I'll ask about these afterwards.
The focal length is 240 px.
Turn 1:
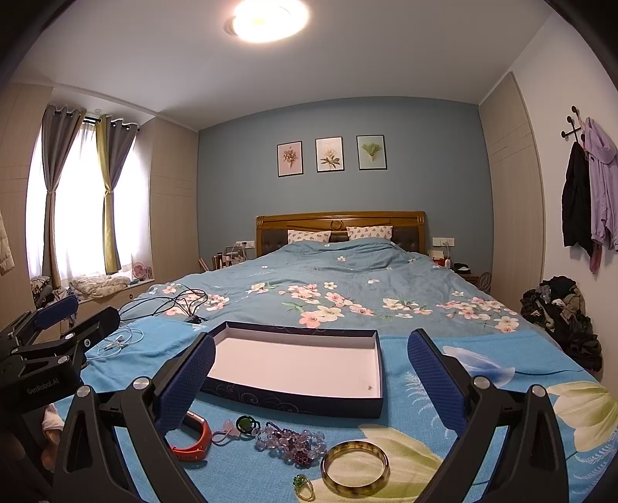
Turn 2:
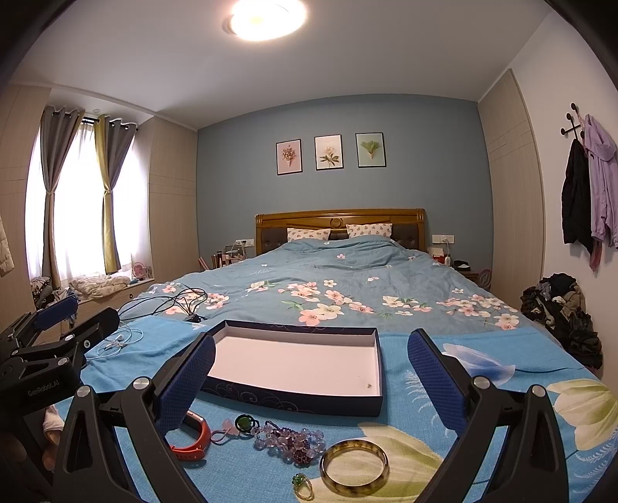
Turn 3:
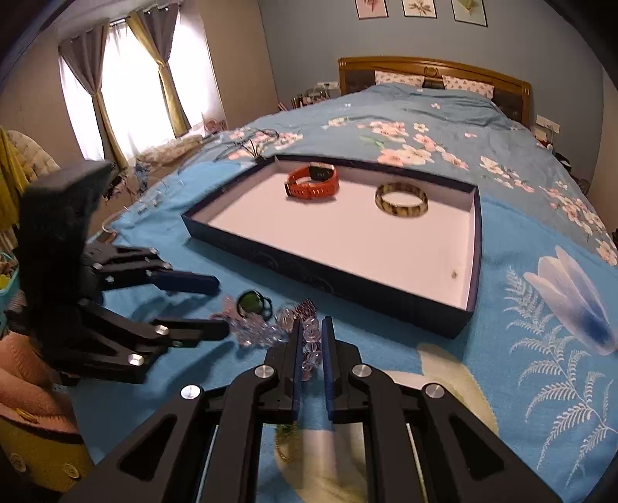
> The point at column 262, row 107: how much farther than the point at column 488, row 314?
~7.1 feet
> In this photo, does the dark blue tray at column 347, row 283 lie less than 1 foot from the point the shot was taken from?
Yes
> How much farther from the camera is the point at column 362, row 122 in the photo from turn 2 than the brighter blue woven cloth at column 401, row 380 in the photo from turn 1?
6.2 feet
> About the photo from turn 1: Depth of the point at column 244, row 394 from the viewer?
~0.8 feet
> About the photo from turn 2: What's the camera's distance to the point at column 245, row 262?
~5.8 feet
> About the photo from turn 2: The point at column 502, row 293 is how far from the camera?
~6.0 feet
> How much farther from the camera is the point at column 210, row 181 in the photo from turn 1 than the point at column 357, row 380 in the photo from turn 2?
8.0 feet
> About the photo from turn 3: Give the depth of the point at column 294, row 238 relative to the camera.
~0.8 feet
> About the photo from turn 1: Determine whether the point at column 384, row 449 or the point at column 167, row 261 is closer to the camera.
The point at column 384, row 449
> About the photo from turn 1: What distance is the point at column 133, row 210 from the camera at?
~7.0 feet
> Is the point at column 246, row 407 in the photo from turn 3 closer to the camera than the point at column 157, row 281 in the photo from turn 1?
Yes
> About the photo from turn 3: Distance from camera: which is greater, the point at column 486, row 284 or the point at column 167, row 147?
The point at column 167, row 147
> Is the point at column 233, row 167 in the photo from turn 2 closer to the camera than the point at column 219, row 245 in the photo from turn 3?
No
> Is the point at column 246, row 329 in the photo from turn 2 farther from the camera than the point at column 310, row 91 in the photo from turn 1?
No
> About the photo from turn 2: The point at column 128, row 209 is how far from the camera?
~6.8 feet
